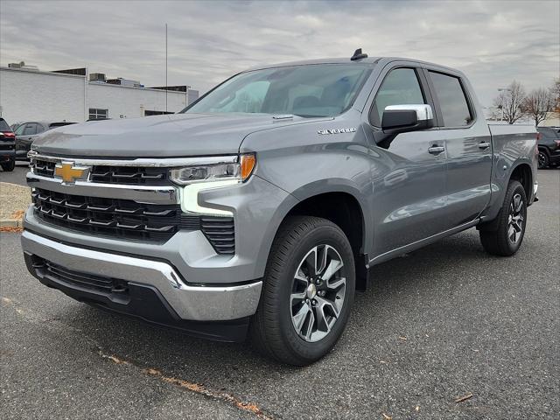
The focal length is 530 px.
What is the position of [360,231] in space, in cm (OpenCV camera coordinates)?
(52, 14, 346)

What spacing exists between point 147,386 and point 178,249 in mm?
869

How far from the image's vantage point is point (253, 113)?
3756 mm

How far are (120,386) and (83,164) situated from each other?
3.96ft

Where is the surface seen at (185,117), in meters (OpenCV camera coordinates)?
(-0.61, -0.59, 3.41)

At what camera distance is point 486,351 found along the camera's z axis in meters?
3.34

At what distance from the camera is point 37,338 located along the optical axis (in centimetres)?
352

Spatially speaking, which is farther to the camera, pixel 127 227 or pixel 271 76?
pixel 271 76

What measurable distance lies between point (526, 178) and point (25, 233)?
518 centimetres

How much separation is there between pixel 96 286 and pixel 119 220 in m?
0.40

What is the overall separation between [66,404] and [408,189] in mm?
2562

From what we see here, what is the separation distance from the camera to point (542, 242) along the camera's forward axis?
21.7 feet

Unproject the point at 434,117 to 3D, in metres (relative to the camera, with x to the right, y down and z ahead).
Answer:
(1.27, -0.76, 4.36)

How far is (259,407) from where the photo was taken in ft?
8.73

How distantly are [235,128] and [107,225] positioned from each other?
841mm

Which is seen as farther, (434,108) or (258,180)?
(434,108)

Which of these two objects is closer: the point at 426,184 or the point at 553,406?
the point at 553,406

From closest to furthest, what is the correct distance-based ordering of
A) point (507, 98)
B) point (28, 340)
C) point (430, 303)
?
point (28, 340) < point (430, 303) < point (507, 98)

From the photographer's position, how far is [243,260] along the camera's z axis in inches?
102

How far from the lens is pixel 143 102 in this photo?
133 ft

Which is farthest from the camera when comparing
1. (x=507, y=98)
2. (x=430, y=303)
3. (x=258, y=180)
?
(x=507, y=98)

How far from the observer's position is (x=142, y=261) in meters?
2.60

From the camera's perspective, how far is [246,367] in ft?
10.2
